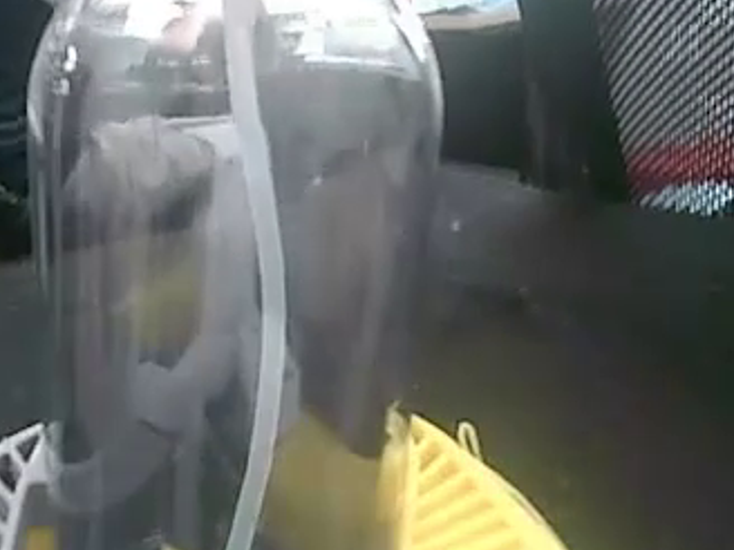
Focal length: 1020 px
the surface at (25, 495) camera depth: 0.10 metres
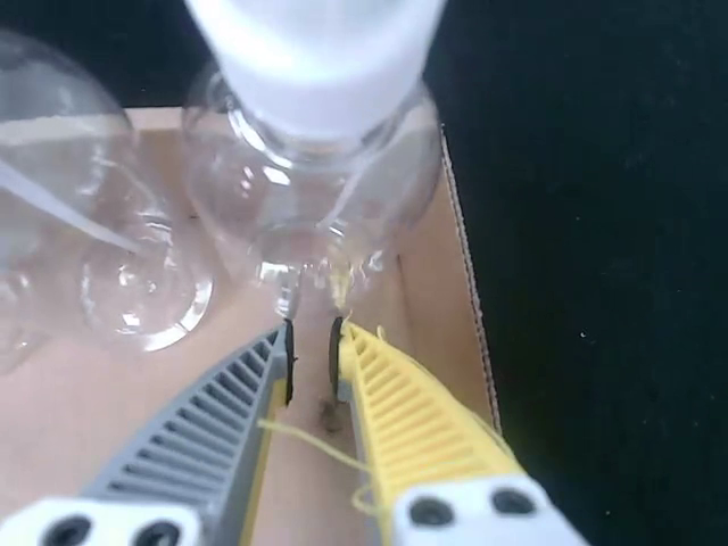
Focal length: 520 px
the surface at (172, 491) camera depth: 0.08 metres
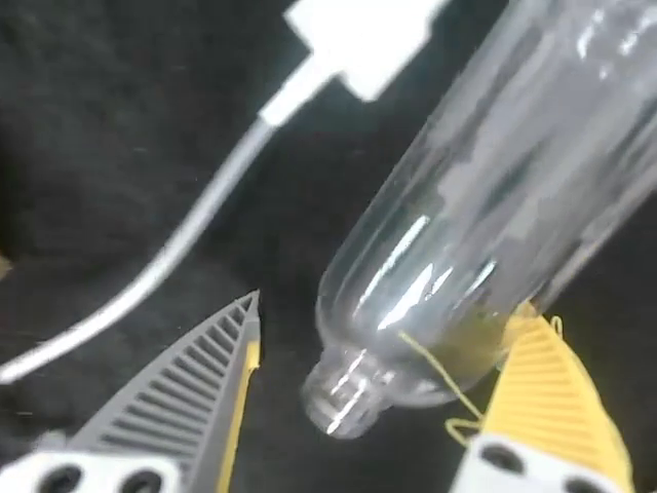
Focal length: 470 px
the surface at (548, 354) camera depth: 0.10 metres
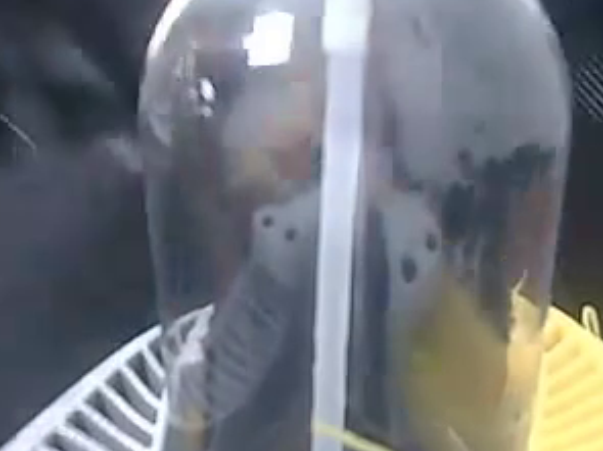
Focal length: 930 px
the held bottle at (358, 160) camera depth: 0.08 metres
